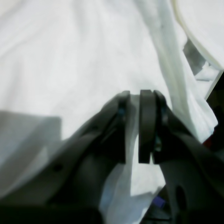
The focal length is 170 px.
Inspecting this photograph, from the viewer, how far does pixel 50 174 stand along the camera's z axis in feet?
0.206

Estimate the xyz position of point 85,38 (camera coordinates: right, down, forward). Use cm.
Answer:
(-1.5, -4.4, 10.6)

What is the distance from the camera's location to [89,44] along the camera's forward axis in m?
0.107

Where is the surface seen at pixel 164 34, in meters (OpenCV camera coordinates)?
(0.036, -0.054, 0.113)

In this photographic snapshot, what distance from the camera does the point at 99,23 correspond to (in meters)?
0.106

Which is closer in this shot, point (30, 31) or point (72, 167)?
point (72, 167)

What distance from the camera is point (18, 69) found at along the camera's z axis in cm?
10.0

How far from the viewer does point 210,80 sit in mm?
192

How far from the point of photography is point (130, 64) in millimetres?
116

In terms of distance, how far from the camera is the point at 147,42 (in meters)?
0.116

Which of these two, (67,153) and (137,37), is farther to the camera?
(137,37)

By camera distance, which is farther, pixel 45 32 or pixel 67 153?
pixel 45 32

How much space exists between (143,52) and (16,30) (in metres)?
0.073

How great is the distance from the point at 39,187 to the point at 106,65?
7.9cm

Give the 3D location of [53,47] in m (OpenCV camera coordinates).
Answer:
(-0.033, -0.037, 0.104)

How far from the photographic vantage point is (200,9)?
0.453 feet

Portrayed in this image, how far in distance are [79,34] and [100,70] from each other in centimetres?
2.3

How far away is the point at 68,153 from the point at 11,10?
0.270 feet

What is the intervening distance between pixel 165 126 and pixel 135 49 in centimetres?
6.1

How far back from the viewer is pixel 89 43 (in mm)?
107
